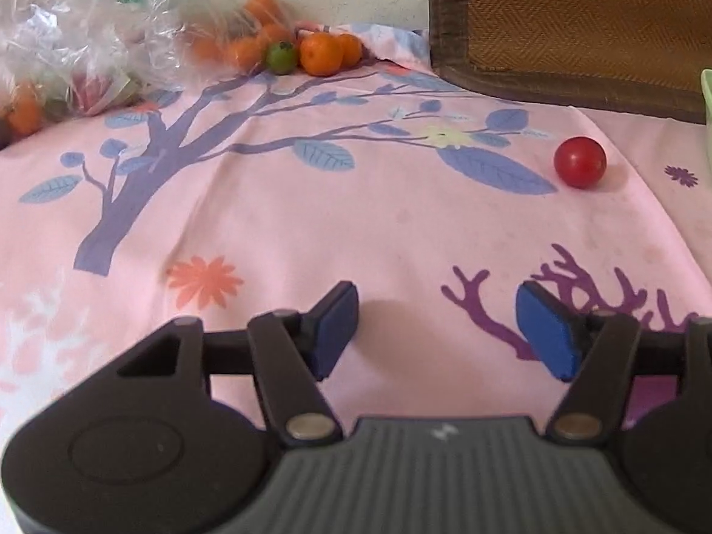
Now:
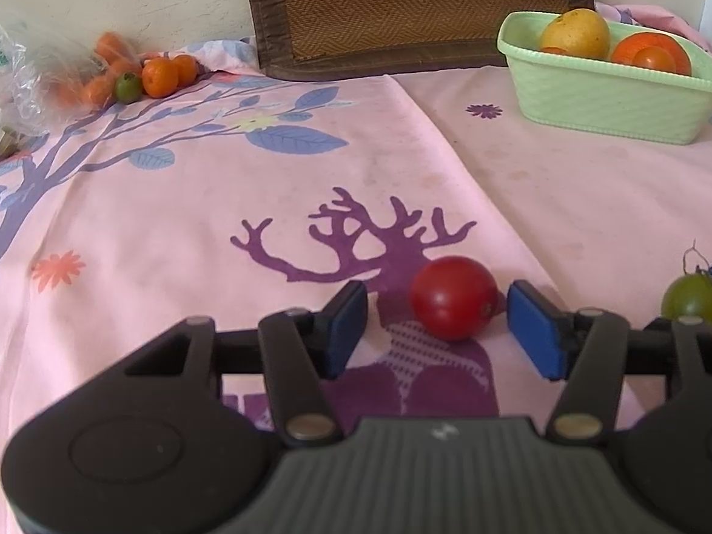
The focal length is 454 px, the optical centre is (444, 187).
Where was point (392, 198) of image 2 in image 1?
[616, 270]
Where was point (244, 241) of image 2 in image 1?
[459, 295]
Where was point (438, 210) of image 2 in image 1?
[661, 293]
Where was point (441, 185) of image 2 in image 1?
[662, 262]
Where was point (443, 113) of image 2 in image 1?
[645, 171]
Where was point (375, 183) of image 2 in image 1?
[596, 247]
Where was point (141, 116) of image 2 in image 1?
[299, 95]
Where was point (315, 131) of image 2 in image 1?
[518, 164]
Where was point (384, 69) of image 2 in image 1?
[570, 100]
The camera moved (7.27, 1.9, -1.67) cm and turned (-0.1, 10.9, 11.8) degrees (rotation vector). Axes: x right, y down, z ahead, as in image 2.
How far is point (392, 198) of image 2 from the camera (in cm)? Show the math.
Match in image 1: (616, 270)
Lens distortion: too large to triangulate
Depth ≈ 22.4 cm
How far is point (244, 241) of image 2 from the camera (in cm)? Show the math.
Match in image 1: (459, 295)
Lens distortion: too large to triangulate
Depth ≈ 19.1 cm
